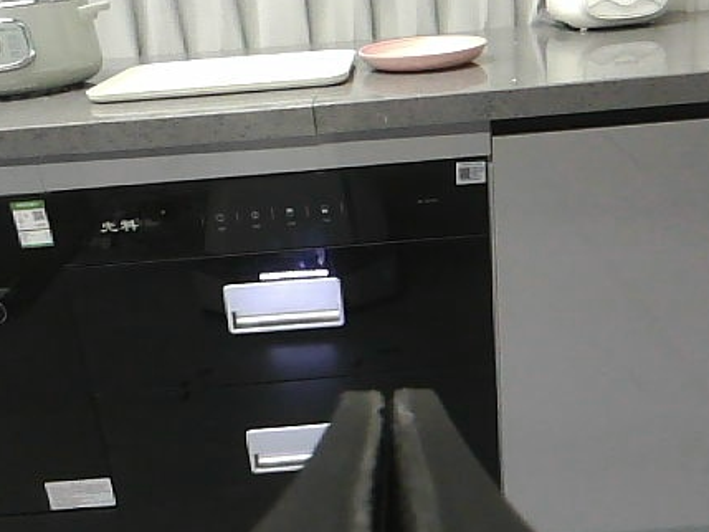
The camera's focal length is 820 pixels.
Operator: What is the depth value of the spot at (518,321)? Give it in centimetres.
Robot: 116.7 cm
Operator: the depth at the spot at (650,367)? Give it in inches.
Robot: 46.8 in
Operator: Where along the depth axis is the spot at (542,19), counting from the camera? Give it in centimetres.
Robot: 161.0 cm
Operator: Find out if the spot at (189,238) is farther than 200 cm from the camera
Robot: nope
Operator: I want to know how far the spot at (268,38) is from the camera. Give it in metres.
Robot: 1.643 m
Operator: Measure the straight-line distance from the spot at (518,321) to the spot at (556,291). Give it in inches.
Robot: 2.7 in
